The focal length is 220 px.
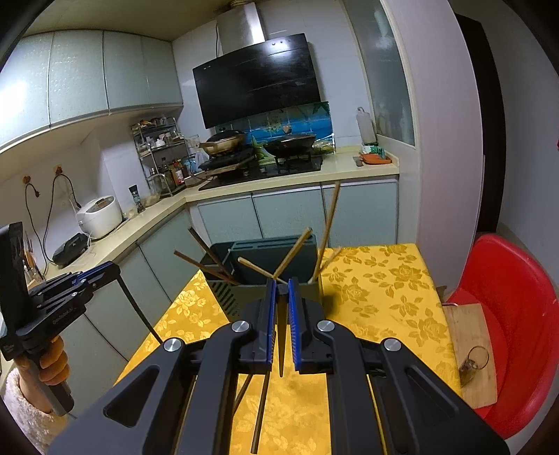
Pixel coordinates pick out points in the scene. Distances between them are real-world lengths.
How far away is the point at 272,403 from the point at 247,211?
98.8 centimetres

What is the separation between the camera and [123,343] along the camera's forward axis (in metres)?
0.67

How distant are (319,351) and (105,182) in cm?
150.2

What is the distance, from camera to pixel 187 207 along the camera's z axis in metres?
1.24

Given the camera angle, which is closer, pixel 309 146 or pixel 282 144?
pixel 282 144

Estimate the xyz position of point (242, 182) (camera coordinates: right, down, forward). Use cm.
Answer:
(-19.7, -27.4, 115.1)

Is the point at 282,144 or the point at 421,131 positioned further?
the point at 282,144

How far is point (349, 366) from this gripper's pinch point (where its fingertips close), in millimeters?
76

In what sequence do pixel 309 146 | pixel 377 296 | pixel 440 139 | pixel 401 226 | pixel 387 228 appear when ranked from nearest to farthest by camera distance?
pixel 377 296, pixel 440 139, pixel 401 226, pixel 387 228, pixel 309 146

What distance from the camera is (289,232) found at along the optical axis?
1.16 meters

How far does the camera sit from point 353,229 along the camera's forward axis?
1070 millimetres

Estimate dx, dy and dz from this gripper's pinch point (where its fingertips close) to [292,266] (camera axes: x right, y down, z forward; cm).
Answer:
(2.3, 2.6, 25.2)

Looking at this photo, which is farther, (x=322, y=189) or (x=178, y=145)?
(x=178, y=145)

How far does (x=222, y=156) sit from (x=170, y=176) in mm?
413

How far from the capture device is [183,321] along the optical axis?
18.13 inches

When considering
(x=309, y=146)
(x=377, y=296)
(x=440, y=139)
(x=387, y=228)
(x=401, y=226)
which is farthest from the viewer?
(x=309, y=146)

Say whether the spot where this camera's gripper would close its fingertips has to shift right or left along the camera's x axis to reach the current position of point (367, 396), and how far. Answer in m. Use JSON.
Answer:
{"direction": "right", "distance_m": 0.023}

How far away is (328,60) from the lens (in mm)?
1083

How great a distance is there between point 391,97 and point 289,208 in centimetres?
77.0

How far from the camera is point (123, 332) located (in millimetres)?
690

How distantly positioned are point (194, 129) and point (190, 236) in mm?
918

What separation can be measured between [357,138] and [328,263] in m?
1.15

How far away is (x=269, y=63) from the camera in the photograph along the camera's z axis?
107.2 centimetres

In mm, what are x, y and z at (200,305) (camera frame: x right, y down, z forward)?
(-203, 189, 505)

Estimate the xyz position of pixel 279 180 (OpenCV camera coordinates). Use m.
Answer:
(0.004, -0.250, 1.031)

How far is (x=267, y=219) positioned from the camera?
1.16 m

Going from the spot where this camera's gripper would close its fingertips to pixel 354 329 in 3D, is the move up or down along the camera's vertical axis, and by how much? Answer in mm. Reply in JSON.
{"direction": "down", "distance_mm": 145}
